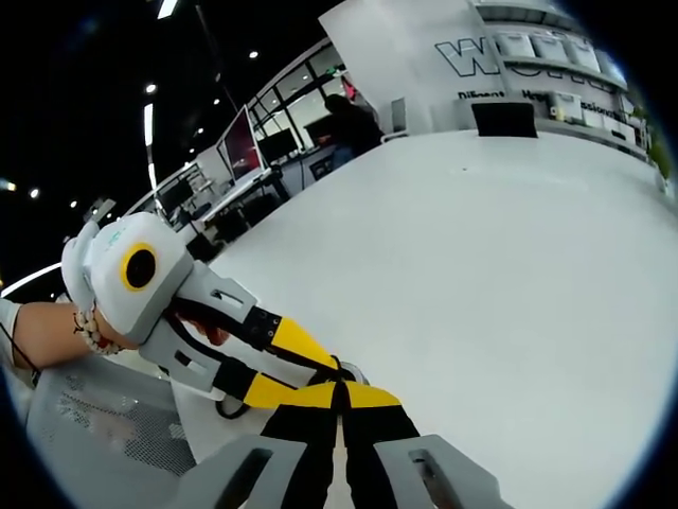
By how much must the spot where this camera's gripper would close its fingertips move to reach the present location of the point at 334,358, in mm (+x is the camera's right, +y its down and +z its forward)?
(-9, -5, 10)

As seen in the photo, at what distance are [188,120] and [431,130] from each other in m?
4.152

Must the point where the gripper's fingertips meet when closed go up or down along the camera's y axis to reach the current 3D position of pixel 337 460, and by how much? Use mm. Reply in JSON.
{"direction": "down", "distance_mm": 56}

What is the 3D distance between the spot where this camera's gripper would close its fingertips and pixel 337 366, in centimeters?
0.9

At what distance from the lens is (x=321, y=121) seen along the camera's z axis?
2826mm

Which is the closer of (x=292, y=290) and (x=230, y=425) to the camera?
(x=230, y=425)

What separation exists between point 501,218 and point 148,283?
1.099ft

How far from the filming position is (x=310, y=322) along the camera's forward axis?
21.0cm

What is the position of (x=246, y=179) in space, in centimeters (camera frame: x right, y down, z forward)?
(-35.4, -33.9, 73.5)

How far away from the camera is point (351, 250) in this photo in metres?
0.284

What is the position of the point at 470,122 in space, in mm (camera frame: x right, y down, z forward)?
(1299, -1484, 1600)

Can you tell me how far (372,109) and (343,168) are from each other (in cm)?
177.9

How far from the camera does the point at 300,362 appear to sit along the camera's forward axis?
0.137m

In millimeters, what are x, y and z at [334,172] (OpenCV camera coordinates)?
(-25, -348, 741)

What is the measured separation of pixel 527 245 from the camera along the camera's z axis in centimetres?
16.9

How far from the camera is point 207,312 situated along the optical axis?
5.31 inches

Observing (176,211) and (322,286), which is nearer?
(322,286)

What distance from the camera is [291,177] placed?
1972 mm

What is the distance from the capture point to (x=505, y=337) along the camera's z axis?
12.1cm

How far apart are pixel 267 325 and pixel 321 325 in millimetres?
76

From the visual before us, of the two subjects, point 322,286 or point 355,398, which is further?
point 322,286

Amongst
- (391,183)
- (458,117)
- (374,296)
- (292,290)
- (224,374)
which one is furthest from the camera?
(458,117)

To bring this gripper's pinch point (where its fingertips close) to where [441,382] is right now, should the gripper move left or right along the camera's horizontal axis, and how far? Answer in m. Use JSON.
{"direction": "right", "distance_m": 0.060}

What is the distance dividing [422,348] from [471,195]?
254 mm

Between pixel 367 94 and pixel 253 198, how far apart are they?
1.757 meters

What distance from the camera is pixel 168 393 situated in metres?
0.206

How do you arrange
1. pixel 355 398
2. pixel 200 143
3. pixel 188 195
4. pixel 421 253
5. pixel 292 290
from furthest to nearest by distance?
pixel 200 143 > pixel 188 195 > pixel 292 290 > pixel 421 253 > pixel 355 398
